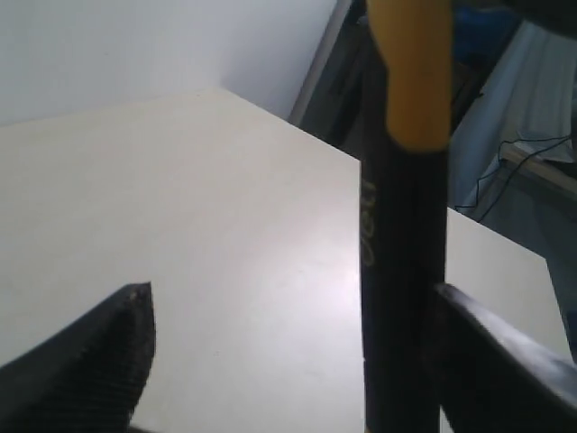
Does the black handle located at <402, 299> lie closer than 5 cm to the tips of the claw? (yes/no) yes
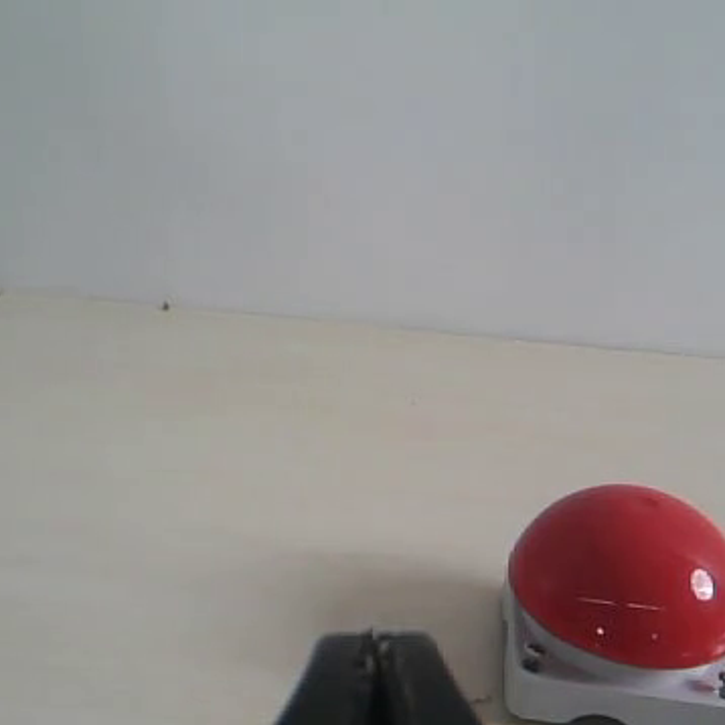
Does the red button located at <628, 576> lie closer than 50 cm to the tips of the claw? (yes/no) yes
